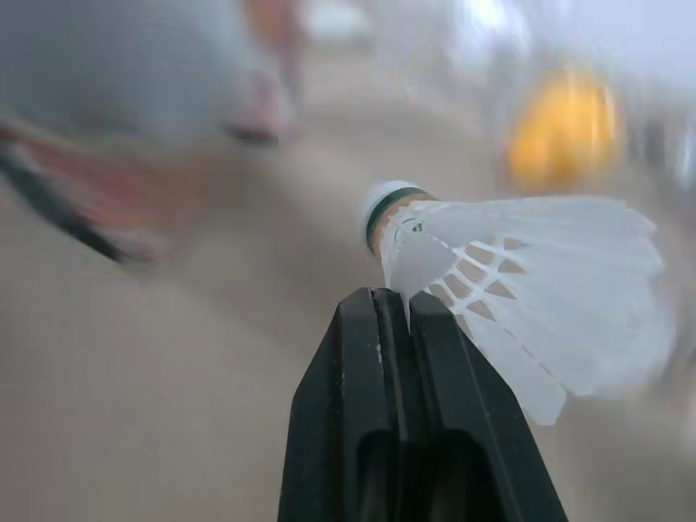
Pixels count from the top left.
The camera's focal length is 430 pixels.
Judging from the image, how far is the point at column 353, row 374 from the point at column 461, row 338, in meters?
0.020 meters.

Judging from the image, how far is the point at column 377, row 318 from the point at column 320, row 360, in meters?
0.013 meters.

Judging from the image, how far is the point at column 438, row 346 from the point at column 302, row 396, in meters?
0.023 meters.

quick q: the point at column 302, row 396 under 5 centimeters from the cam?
No.

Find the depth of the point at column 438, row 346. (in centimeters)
6.8 centimeters.

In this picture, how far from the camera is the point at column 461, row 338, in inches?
2.8 inches.

